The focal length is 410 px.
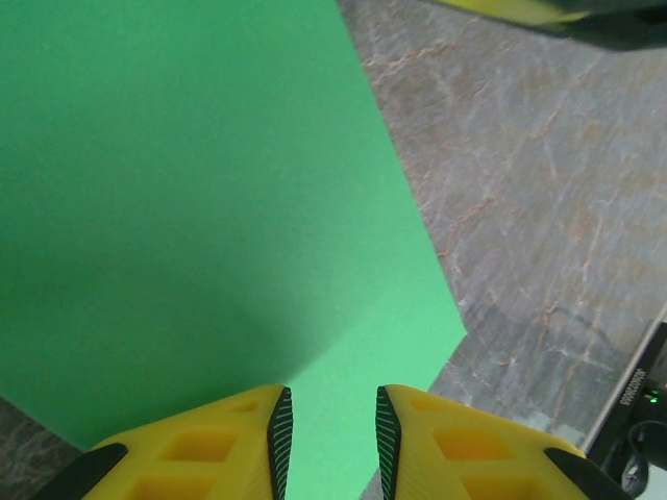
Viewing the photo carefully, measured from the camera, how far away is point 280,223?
0.091m

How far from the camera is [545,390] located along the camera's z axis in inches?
8.58

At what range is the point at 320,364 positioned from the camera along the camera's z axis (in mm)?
106

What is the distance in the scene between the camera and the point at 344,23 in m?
0.093

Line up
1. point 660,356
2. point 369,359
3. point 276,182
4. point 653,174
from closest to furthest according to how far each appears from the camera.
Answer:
point 276,182 → point 369,359 → point 653,174 → point 660,356

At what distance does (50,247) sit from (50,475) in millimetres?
40

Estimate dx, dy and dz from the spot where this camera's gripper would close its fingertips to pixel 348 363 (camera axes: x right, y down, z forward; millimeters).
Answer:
(4, -4, 20)

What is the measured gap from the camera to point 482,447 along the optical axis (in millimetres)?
71

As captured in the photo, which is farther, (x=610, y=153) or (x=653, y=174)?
(x=653, y=174)

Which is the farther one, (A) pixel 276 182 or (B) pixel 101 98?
(A) pixel 276 182

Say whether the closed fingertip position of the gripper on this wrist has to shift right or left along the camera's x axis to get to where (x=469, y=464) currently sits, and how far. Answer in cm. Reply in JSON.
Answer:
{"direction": "right", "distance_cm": 1.9}

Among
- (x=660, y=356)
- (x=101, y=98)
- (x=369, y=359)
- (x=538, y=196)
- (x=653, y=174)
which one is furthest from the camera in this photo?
(x=660, y=356)

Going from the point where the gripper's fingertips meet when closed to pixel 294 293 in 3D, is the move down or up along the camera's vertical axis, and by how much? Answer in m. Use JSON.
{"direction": "up", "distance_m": 0.025}

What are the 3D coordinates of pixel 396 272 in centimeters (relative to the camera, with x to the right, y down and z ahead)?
(2.0, 0.6, 12.0)

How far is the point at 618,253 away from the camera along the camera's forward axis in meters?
0.261

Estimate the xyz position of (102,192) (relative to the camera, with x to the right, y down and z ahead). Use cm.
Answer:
(-3.7, -1.0, 6.7)

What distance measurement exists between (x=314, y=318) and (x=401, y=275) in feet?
0.108

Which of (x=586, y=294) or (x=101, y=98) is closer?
(x=101, y=98)

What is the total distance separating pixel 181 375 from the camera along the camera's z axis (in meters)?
0.082

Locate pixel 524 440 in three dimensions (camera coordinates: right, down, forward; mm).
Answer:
(31, 30, 65)

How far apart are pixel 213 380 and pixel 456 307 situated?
91mm

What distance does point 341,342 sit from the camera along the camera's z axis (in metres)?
0.110

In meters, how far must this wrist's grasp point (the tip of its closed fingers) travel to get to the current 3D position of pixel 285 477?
0.023

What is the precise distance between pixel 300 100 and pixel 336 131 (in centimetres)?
1.2

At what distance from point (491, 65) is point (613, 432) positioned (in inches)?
12.82

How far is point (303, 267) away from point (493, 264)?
91mm

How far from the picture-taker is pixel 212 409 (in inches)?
3.00
